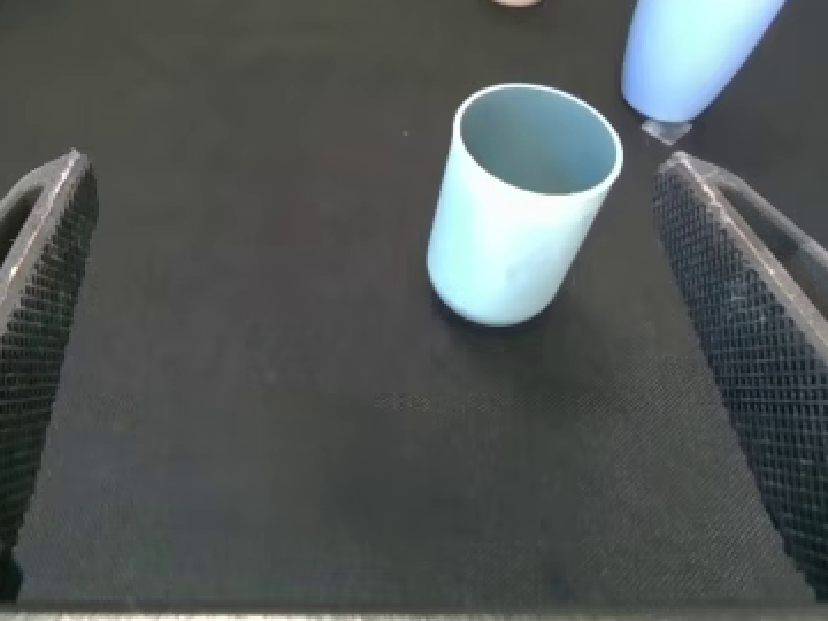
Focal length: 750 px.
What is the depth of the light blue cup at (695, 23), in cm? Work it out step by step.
Real size ≈ 6.8 cm
Edges: (638, 4), (756, 43)
Size in the image = √((756 − 638)² + (43 − 4)²) = 124 px
Distance from the camera = focal length × real size / size in the image = 750 × 6.8 / 124 = 41.1 cm
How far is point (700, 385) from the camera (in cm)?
34.1
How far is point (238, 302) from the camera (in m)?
0.368
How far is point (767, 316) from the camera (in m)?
0.092
